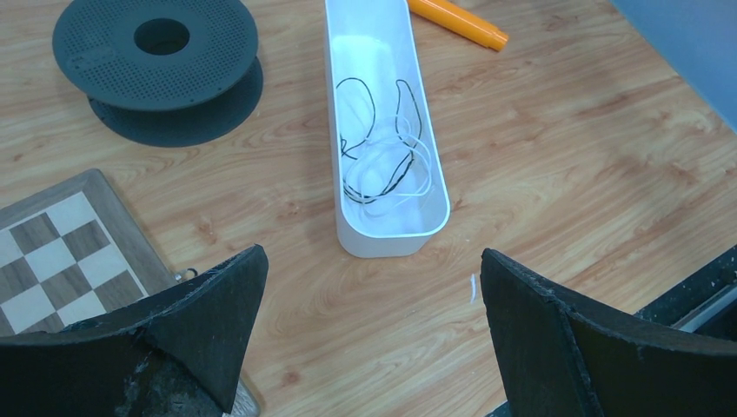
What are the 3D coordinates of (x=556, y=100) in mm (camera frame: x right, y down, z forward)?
(270, -166, 556)

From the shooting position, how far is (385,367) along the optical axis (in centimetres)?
36.2

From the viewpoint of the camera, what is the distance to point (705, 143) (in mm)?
572

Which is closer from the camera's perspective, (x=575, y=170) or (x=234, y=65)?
(x=234, y=65)

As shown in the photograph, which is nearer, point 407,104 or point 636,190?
point 407,104

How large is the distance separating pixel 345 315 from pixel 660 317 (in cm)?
38.1

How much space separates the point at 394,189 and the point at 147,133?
28.5cm

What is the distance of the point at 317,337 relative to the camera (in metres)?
0.36

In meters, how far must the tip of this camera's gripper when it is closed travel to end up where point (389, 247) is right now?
0.21

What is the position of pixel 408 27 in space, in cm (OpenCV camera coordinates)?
(3.9, -22.1, 44.8)

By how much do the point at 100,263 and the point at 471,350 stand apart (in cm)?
36.1

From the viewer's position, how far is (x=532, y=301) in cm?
10.2

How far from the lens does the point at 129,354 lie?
67 mm

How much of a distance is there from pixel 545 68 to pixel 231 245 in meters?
0.53

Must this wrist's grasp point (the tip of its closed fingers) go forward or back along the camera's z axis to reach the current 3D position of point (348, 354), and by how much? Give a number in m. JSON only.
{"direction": "forward", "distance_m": 0.212}

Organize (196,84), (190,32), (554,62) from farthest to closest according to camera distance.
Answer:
(554,62)
(190,32)
(196,84)

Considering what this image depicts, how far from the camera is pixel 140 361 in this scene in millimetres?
70

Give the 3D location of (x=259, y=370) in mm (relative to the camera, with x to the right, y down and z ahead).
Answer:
(-106, 145, 343)

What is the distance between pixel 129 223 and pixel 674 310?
618 mm

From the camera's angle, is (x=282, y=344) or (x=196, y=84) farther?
(x=196, y=84)

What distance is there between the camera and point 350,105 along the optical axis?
48.3 centimetres

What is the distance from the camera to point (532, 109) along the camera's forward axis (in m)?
0.54

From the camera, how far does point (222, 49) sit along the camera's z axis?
1.326 feet

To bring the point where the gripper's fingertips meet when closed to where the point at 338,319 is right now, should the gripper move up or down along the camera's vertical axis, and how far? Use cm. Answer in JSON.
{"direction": "down", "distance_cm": 8.9}

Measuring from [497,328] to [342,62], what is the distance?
463 mm

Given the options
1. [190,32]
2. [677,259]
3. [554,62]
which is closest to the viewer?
[190,32]

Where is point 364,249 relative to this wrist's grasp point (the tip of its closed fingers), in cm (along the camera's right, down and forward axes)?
(-0.9, 2.0, 22.1)
